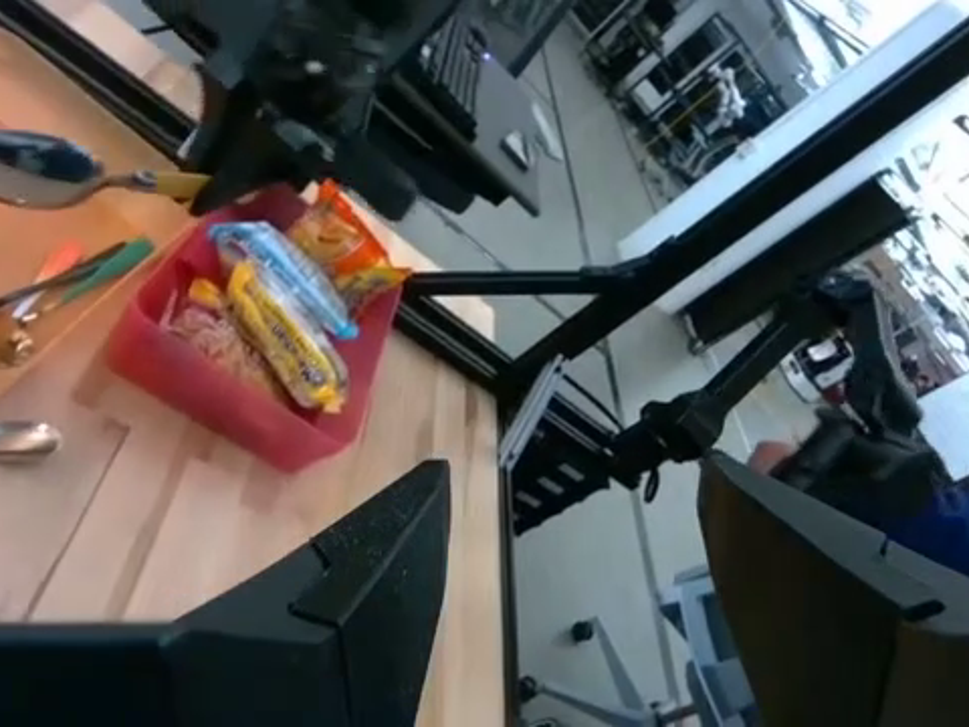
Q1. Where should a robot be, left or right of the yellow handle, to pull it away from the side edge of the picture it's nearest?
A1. right

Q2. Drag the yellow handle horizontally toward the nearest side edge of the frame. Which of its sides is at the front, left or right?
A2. left

